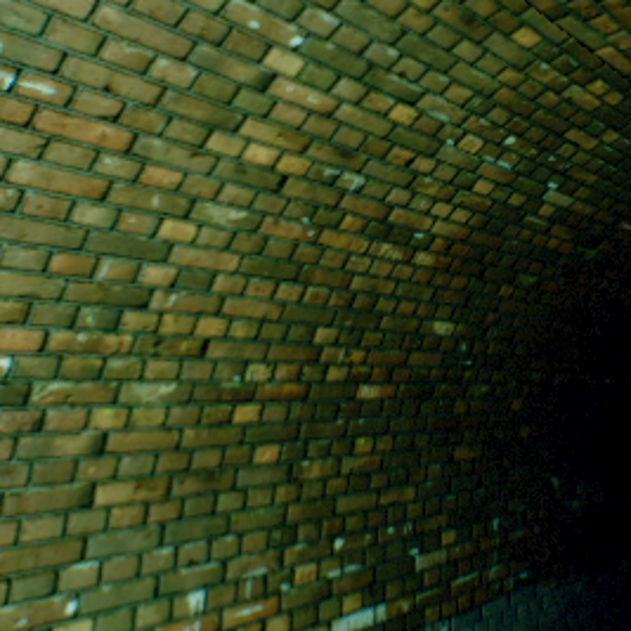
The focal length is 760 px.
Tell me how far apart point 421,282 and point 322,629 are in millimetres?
1692

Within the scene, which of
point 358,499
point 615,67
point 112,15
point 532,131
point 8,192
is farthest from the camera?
point 358,499

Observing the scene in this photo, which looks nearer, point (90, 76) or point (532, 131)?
point (90, 76)

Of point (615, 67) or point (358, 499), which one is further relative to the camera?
point (358, 499)

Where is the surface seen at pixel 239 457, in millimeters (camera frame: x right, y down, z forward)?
(-286, 584, 3518)

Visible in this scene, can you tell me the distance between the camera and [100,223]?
2706 mm

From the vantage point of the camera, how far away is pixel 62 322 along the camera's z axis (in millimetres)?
2820

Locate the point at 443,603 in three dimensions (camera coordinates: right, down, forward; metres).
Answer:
(0.76, 1.60, 4.48)

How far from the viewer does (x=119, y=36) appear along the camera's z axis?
2270mm

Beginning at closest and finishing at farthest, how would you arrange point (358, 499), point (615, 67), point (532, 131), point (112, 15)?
point (112, 15)
point (615, 67)
point (532, 131)
point (358, 499)

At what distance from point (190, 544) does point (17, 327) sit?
120 cm

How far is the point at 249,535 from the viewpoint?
141 inches

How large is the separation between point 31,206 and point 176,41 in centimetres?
68

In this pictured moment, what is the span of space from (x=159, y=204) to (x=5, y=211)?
0.47m

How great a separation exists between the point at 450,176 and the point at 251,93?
117cm

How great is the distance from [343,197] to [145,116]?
957 millimetres

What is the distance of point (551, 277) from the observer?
15.0 feet

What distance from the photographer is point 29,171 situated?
2.47 metres

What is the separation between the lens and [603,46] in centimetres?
265

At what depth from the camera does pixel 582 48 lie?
285cm

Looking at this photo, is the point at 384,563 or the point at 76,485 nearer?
the point at 76,485

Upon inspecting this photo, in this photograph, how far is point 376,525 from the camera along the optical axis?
13.6 ft

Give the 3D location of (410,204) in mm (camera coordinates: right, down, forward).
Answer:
(445, -519, 3438)
